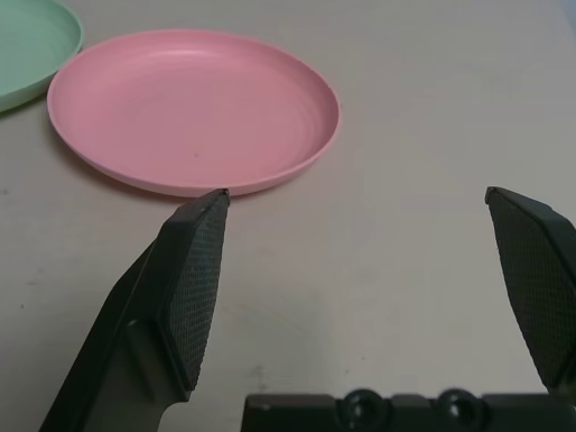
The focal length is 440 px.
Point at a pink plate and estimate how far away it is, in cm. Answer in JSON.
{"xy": [195, 110], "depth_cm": 31.6}
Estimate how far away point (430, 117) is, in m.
0.373
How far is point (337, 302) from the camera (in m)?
0.231
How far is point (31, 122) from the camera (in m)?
0.280
